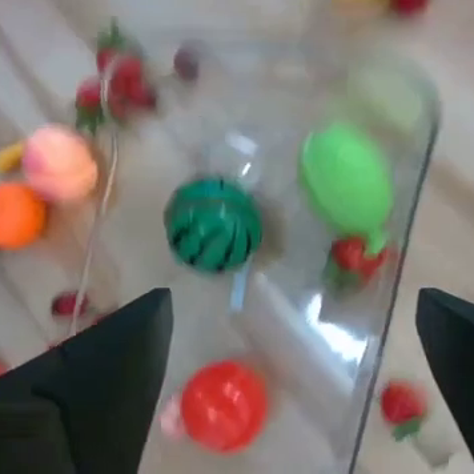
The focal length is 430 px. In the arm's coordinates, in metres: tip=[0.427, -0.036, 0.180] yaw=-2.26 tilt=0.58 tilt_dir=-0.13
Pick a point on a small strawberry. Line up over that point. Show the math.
Small strawberry: at (354, 254)
Going straight down, the gripper lands at: (375, 293)
Gap right in the image ≈ -0.008 m
Gap up in the image ≈ 0.022 m
Image right, in the arm's axes = (cos(yaw), sin(yaw)) = (cos(-2.26), sin(-2.26)) = (-0.636, -0.772)
Image up, in the arm's axes = (-sin(yaw), cos(yaw)) = (0.772, -0.636)
Move = gap right × image right + gap up × image up = -0.008 × (-0.636, -0.772) + 0.022 × (0.772, -0.636) = (0.022, -0.008) m
New position = tip + move = (0.427, -0.036) + (0.022, -0.008) = (0.449, -0.044) m
Length of the move = √(0.022² + (-0.008)²) = 0.023 m
Lined up before the move (within 0.02 m)? 0.023 ≥ 0.02, so no
